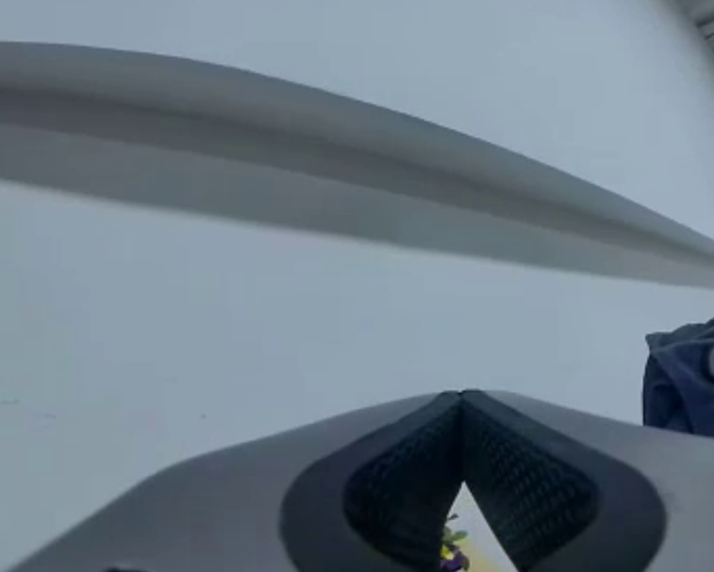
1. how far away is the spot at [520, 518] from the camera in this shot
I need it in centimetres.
7.6 centimetres from the camera.
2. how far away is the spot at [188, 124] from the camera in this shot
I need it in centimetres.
47.8 centimetres from the camera.
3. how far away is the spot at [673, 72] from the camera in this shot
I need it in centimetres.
60.6 centimetres from the camera.
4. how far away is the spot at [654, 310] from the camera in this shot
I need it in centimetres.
72.4 centimetres from the camera.
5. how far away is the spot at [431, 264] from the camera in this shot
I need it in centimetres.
56.4 centimetres from the camera.
